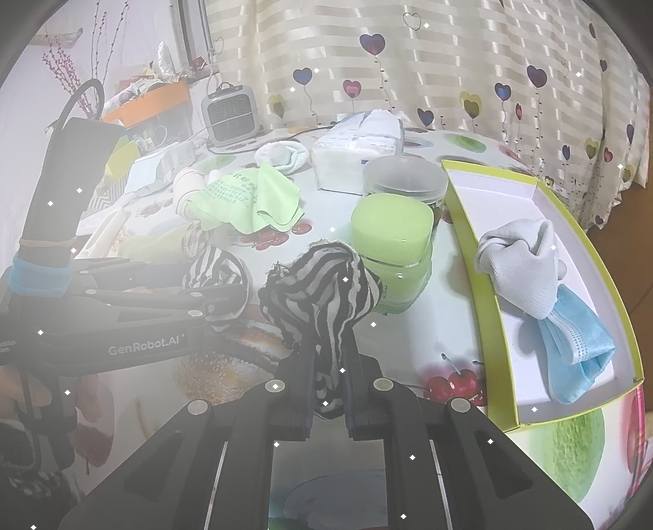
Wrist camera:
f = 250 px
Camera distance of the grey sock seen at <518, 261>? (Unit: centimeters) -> 9.3
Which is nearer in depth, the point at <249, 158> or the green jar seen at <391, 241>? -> green jar seen at <391, 241>
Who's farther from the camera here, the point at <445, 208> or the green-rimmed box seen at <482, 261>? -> point at <445, 208>
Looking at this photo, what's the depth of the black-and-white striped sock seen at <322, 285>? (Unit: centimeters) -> 10.8
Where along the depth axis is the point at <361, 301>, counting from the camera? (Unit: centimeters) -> 11.0
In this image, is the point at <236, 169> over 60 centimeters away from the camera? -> no
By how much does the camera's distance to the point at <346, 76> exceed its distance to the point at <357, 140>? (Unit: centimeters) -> 24.1
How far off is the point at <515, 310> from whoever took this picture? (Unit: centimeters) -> 14.5
